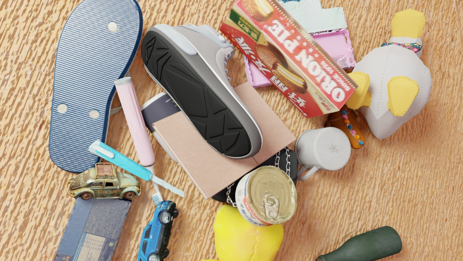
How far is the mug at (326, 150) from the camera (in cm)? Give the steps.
Opposite edges: (295, 151), (351, 151)
Actual size across the line of sight: about 10.6 cm
Apparent size = 351 - 295 = 56 px
Focal length: about 330 px
Depth = focal length * actual size / apparent size = 330 * 10.6 / 56 = 62.5 cm
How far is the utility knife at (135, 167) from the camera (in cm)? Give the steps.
Opposite edges: (90, 145), (184, 193)
Actual size across the line of sight: about 16.9 cm
Apparent size = sqrt((184 - 90)^2 + (193 - 145)^2) = 106 px
Depth = focal length * actual size / apparent size = 330 * 16.9 / 106 = 52.6 cm
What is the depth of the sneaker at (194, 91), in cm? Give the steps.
Opposite edges: (152, 26), (258, 152)
Actual size across the line of sight: about 26.8 cm
Apparent size = sqrt((258 - 152)^2 + (152 - 26)^2) = 165 px
Depth = focal length * actual size / apparent size = 330 * 26.8 / 165 = 53.6 cm
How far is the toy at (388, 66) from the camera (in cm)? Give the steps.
Opposite edges: (422, 13), (347, 107)
Actual size across the line of sight: about 23.4 cm
Apparent size = sqrt((422 - 347)^2 + (107 - 13)^2) = 120 px
Depth = focal length * actual size / apparent size = 330 * 23.4 / 120 = 64.3 cm
